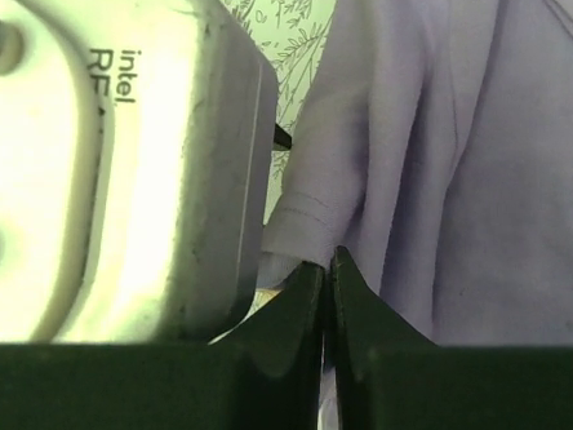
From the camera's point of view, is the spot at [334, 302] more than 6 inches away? No
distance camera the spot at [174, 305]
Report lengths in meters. 0.058 meters
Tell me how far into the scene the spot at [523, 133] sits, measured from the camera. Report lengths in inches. 6.6 inches
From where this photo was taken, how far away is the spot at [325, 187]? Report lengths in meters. 0.155 meters
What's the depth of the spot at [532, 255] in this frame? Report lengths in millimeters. 160 millimeters
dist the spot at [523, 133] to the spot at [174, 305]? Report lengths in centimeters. 15.0 centimeters
